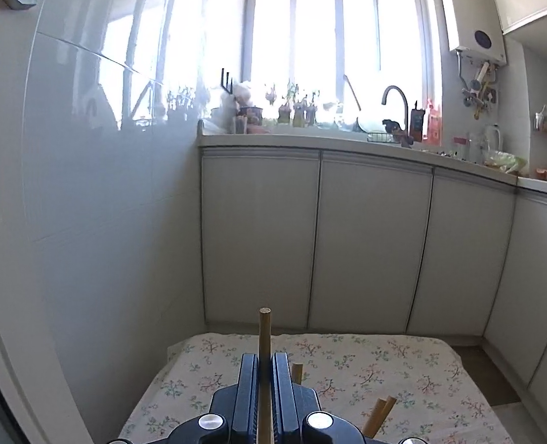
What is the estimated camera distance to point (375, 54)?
153.3 centimetres

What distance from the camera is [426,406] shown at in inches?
16.01

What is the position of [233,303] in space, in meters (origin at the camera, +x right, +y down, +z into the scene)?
(-0.152, 0.308, 1.115)

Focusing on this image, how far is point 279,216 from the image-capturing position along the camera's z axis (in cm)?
103.8

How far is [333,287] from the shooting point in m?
1.065

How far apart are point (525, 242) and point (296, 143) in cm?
92.3

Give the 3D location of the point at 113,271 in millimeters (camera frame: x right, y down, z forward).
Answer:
(-306, 83, 521)

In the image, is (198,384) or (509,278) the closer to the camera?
(198,384)

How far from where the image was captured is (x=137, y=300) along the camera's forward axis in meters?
0.617

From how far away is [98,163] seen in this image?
46.7cm

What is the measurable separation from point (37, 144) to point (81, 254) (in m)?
0.198

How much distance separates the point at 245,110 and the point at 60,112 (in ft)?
4.042

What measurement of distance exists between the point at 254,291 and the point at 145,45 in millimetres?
879

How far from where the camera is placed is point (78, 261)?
416 millimetres

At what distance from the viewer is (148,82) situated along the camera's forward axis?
0.616 metres

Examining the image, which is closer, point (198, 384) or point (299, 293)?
point (198, 384)

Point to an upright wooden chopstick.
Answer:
[263, 411]

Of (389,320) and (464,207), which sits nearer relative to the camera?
(464,207)
